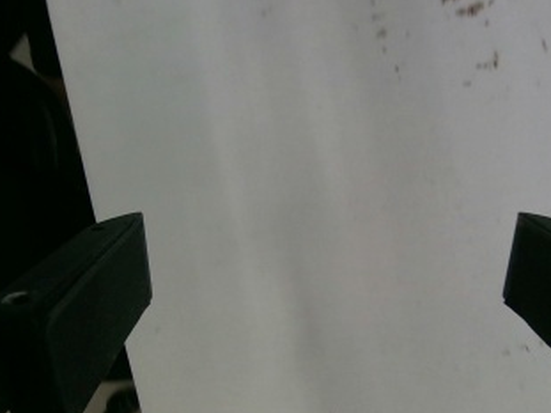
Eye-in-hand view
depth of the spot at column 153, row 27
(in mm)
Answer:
The z-distance from the camera to the spot at column 153, row 27 is 224 mm.
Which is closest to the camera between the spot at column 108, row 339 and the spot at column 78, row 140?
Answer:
The nearer to the camera, of the spot at column 108, row 339 and the spot at column 78, row 140, is the spot at column 108, row 339.
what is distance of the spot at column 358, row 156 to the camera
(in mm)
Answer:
Relative to the camera, the spot at column 358, row 156 sits at a depth of 217 mm.
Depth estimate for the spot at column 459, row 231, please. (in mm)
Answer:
The spot at column 459, row 231 is at a depth of 214 mm.
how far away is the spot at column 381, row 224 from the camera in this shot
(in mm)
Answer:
Looking through the camera, the spot at column 381, row 224 is about 215 mm away.
